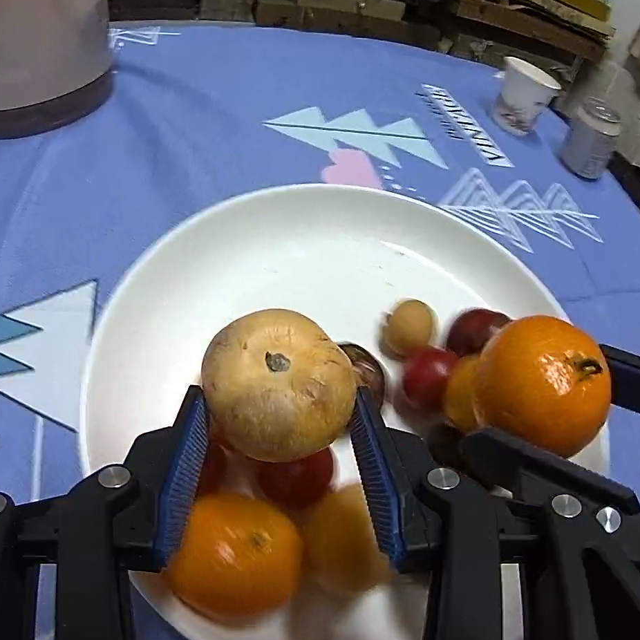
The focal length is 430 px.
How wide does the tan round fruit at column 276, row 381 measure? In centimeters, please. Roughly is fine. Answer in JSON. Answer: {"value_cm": 4}
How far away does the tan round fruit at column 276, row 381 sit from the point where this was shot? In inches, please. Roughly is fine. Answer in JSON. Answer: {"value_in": 4}
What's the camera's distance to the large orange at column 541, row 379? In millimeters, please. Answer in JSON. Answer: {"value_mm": 95}
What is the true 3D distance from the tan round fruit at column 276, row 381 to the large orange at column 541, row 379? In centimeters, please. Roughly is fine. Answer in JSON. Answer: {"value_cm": 7}
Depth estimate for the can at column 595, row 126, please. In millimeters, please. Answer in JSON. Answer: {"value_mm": 364}
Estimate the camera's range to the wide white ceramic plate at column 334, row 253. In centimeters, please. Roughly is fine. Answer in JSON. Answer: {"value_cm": 25}
